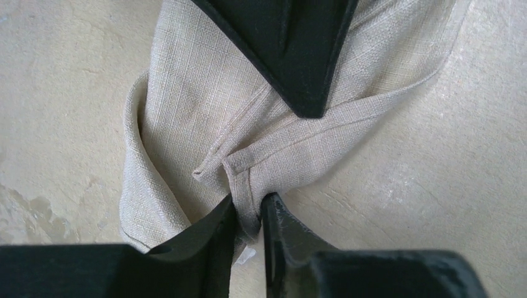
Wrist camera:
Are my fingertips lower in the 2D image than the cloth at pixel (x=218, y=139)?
Yep.
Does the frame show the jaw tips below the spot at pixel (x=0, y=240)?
Nope.
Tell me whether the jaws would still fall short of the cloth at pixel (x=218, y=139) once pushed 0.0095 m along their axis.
yep
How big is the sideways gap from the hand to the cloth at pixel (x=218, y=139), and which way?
About 0.019 m left.
